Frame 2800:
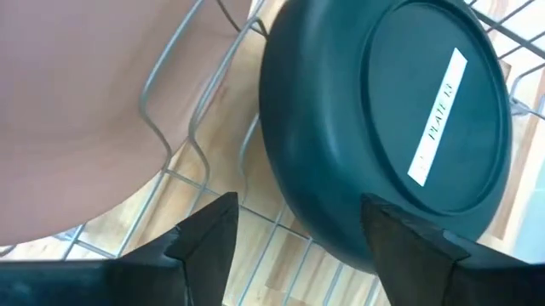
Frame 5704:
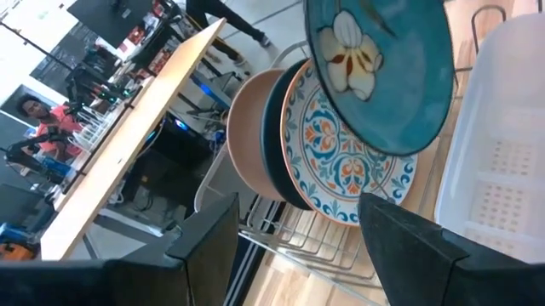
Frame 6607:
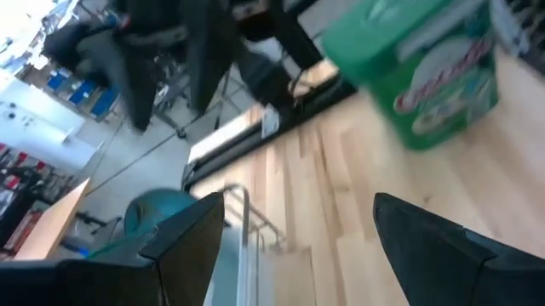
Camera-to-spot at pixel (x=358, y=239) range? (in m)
Close to 0.386 metres.
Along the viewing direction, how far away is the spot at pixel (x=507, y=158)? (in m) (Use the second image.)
0.294 metres.
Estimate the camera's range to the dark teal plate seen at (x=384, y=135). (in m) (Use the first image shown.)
It's about 0.126 metres away.
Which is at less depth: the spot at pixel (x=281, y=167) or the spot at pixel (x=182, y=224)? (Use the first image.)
The spot at pixel (x=182, y=224) is nearer.
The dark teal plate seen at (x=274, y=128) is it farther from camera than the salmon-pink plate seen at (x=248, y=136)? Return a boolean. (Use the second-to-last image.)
False
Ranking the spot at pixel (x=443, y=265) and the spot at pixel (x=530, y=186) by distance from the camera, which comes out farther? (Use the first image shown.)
The spot at pixel (x=530, y=186) is farther.
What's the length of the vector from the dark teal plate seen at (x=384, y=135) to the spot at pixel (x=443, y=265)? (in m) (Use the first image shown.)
Estimated: 0.074 metres.
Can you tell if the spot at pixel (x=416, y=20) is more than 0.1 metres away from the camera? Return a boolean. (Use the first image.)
True
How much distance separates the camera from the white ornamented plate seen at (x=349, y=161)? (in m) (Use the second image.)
I'd estimate 0.320 metres.
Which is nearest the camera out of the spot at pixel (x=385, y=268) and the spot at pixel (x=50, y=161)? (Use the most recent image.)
The spot at pixel (x=385, y=268).
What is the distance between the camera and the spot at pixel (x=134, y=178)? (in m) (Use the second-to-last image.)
Estimated at 2.002 metres.
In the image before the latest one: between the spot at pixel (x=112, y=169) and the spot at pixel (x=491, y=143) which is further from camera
The spot at pixel (x=112, y=169) is deeper.
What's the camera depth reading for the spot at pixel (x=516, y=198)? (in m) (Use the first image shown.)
It's roughly 0.241 metres from the lens.
